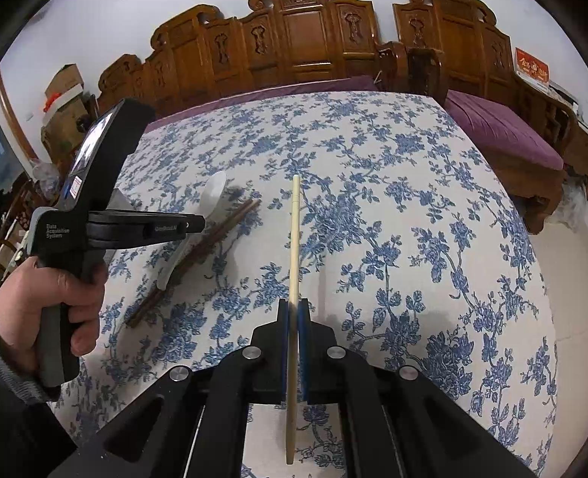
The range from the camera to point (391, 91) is 60 centimetres.
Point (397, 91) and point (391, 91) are 11 centimetres apart.
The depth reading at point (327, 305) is 18 centimetres.
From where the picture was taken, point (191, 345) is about 17 centimetres away.
